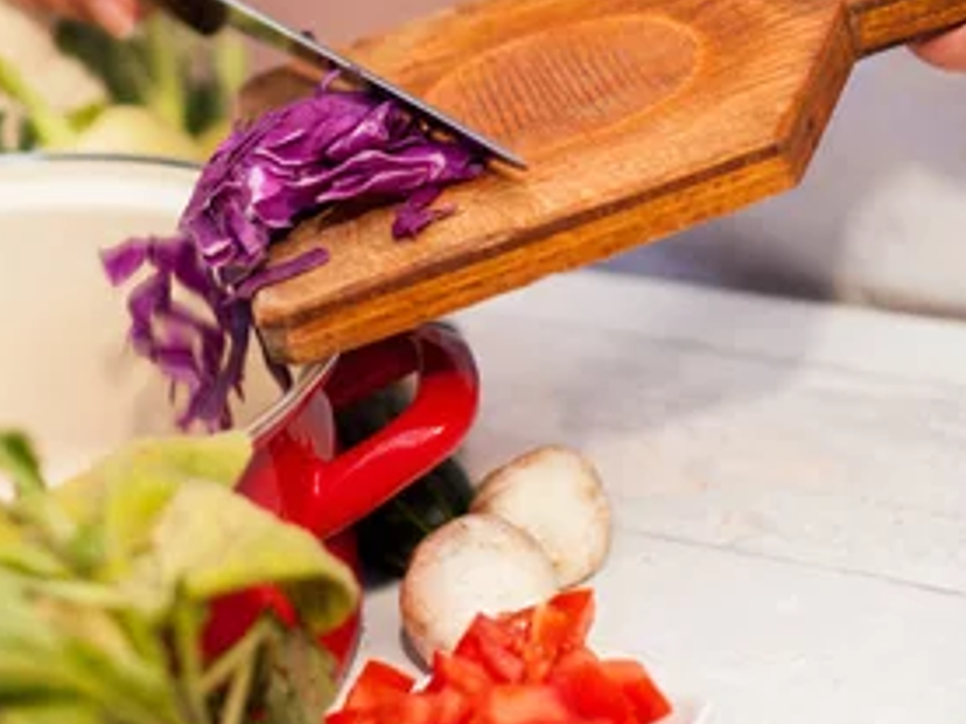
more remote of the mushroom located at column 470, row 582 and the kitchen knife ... The kitchen knife.
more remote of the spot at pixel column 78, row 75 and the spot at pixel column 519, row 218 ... The spot at pixel column 78, row 75.
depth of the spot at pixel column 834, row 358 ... 96.4 cm.
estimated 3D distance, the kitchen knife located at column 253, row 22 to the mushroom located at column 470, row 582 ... 20.6 cm.
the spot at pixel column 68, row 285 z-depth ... 90.3 cm.
